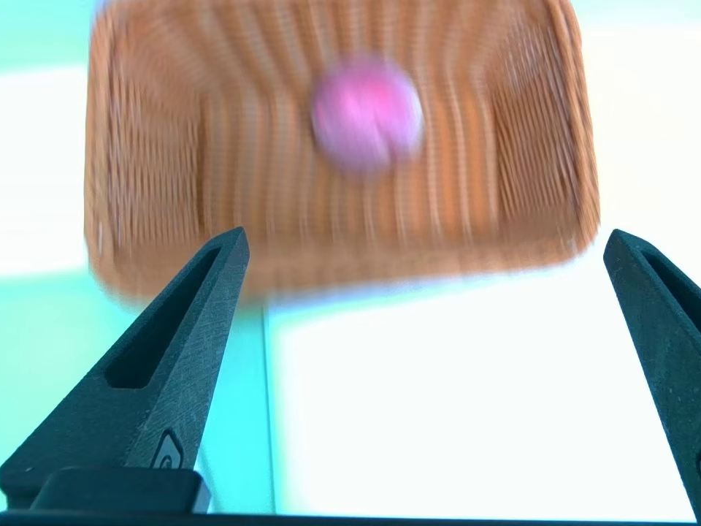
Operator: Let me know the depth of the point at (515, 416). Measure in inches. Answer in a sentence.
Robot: Looking through the camera, the point at (515, 416) is about 13.1 inches away.
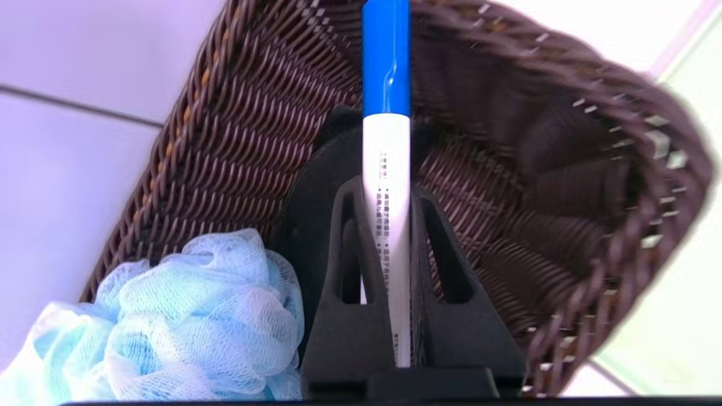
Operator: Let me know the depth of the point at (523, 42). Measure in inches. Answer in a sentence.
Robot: Looking through the camera, the point at (523, 42) is about 4.7 inches away.
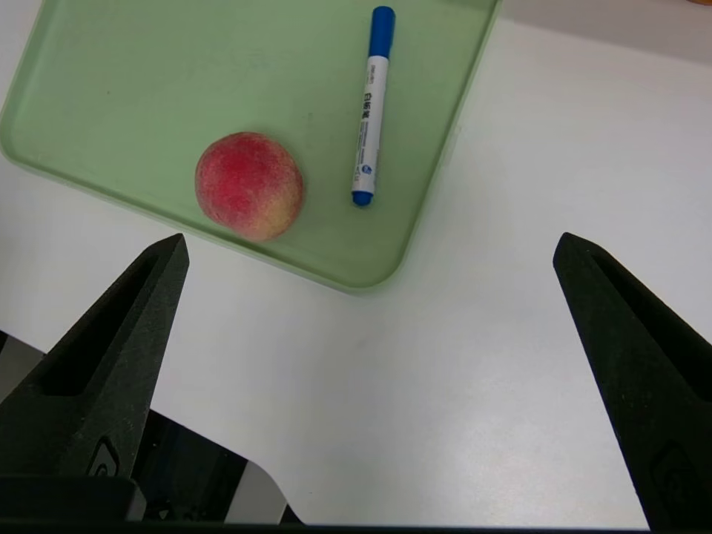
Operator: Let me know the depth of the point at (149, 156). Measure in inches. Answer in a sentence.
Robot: Looking through the camera, the point at (149, 156) is about 15.4 inches away.
